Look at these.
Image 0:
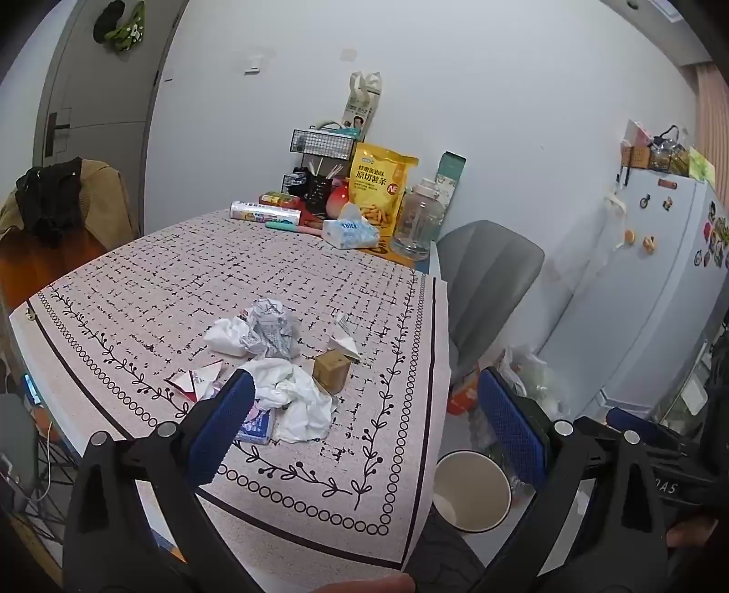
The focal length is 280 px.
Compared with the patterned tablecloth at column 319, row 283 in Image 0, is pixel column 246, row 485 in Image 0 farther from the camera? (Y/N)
N
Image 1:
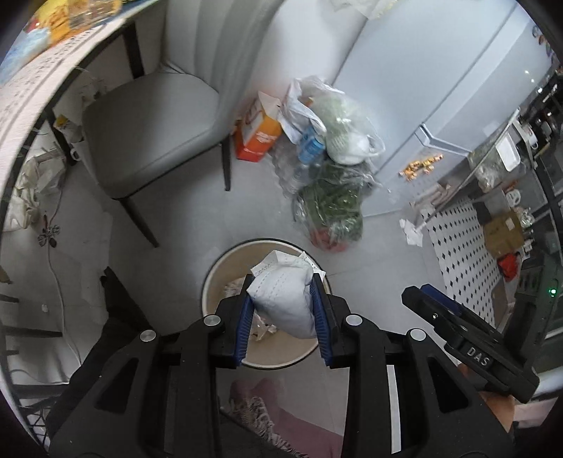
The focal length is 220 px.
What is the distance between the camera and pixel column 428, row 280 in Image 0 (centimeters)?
69.5
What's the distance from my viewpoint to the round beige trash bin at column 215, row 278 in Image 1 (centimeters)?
36.7
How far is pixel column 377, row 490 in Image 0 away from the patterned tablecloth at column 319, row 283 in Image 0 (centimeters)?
38.7
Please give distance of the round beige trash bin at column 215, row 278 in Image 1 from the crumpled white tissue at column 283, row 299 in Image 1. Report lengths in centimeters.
29.5
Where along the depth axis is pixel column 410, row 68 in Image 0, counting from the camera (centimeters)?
87.0
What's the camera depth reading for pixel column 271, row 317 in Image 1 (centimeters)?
10.5
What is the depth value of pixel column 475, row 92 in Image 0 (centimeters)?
85.2
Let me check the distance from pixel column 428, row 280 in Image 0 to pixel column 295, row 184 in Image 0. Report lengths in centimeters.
68.9
